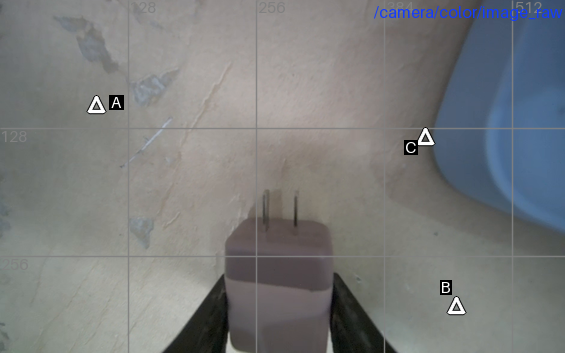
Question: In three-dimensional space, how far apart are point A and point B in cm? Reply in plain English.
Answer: That's roughly 19.7 centimeters.

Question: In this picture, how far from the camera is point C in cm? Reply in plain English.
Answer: 8.3 centimeters, roughly.

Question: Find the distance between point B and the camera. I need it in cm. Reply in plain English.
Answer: Looks like 9.1 centimeters.

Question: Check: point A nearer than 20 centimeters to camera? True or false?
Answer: True

